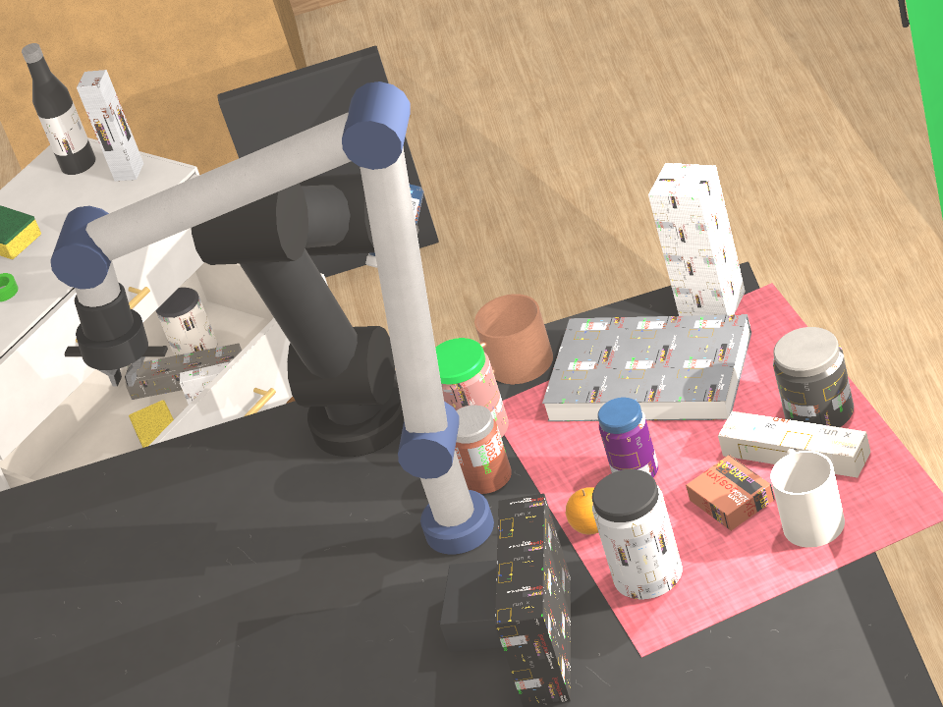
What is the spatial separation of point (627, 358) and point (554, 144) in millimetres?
1888

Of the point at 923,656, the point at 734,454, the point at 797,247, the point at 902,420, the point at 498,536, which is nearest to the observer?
the point at 498,536

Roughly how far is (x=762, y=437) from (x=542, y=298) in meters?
1.694

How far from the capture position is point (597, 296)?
5109 millimetres

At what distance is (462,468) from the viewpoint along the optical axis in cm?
356.1

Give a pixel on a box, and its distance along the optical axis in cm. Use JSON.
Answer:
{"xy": [794, 435], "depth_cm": 346.9}

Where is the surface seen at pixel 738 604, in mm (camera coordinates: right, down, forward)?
(323, 304, 3324)

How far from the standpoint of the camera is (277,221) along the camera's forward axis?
3.344 m

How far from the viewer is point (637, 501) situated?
328.3 cm

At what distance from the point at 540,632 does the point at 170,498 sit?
0.736 meters

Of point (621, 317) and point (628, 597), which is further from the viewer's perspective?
point (621, 317)

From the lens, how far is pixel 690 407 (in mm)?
3581

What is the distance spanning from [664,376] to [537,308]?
0.687 ft

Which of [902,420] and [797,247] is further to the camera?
[797,247]

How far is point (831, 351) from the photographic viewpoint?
3.453 metres

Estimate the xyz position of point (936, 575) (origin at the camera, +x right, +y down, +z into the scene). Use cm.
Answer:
(74.0, 35.4, 437.1)

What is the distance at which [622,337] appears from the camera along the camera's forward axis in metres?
3.700

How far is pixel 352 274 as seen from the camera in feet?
17.525
